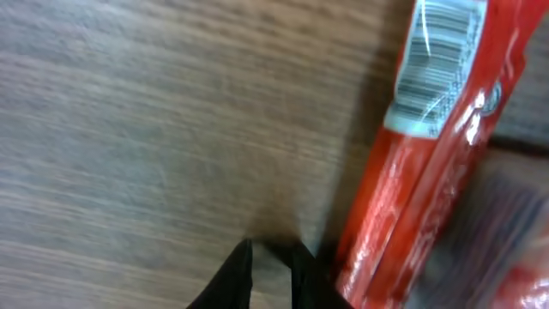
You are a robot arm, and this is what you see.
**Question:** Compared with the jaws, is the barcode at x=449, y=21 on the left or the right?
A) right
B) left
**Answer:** A)

